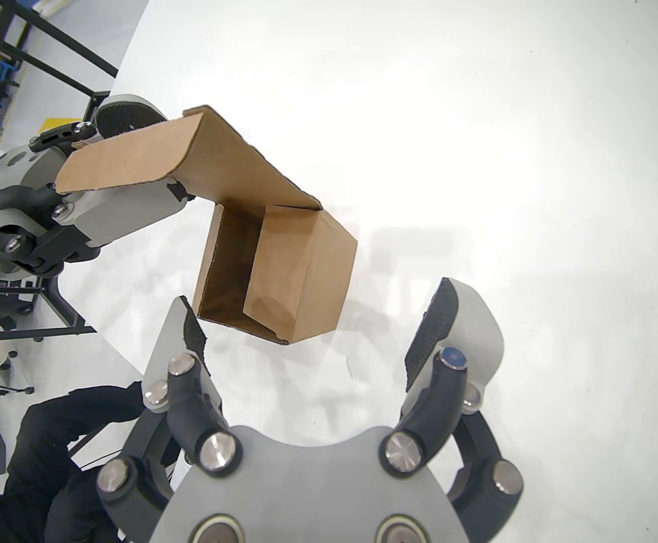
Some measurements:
I want to know how far the spot at pixel x=323, y=368 is from the camera. Report lengths in cm. Roughly is fine. Digits only.

22

I want to know how far the spot at pixel x=328, y=318 is from the camera. Report lengths in cm. Roughly is fine. Digits only.

19

I want to know how far the spot at pixel x=187, y=235 is from the camera. Report lengths in cm. Roughly is fine. Digits only.

29

I want to know how far the spot at pixel x=496, y=249 is from the camera. Report lengths in cm. Roughly is fine. Digits only.

17

I want to know how far the spot at pixel x=565, y=42 is from the camera. Report lengths in cm. Roughly is fine. Digits only.

16

I want to know how far the spot at pixel x=383, y=211 is from the camera. Report lengths in cm. Roughly is fine. Digits only.

21

